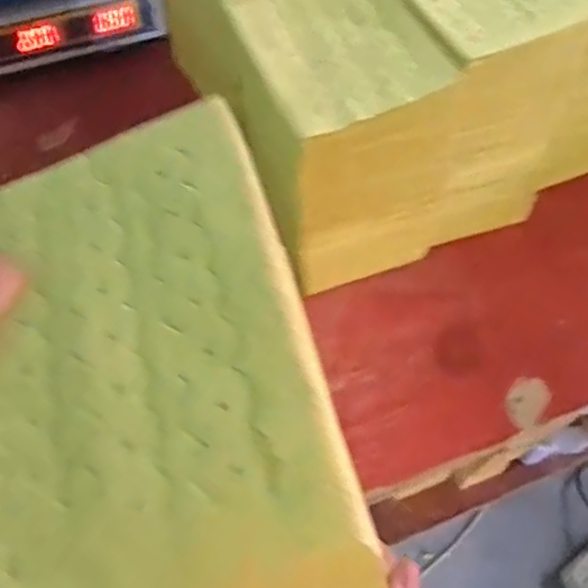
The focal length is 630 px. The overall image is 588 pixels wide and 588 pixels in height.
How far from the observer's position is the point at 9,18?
24.23 inches

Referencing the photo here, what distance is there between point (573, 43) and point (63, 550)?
1.564ft

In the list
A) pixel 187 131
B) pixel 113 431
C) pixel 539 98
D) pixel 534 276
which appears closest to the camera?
pixel 113 431

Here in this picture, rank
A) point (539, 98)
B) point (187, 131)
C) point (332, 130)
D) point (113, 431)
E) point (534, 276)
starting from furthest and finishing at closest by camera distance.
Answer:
point (534, 276) > point (539, 98) > point (332, 130) > point (187, 131) > point (113, 431)

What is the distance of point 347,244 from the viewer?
0.511m

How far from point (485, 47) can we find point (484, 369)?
0.257 m

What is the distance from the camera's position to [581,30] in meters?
0.462

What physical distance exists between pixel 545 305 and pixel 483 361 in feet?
0.275

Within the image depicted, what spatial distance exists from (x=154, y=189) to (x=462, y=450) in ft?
1.216

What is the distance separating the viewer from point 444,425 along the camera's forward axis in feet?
1.692

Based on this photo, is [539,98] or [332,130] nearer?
[332,130]

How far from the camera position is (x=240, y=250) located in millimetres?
207

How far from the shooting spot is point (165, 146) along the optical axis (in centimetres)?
23.1

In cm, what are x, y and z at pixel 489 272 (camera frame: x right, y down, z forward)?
(17.6, -2.1, 57.9)

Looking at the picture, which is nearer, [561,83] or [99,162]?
[99,162]

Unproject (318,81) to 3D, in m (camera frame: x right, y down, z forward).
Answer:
(0.016, -0.146, 0.419)

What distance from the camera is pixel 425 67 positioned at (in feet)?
1.398

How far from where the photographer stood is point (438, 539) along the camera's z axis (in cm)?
129.3

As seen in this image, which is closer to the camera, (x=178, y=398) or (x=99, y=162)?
(x=178, y=398)

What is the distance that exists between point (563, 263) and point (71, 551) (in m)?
0.521

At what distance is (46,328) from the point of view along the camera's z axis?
0.704ft

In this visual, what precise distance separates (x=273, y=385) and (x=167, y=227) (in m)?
0.071

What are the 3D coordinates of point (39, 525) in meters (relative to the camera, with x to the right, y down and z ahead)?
(-0.075, 0.067, 0.187)
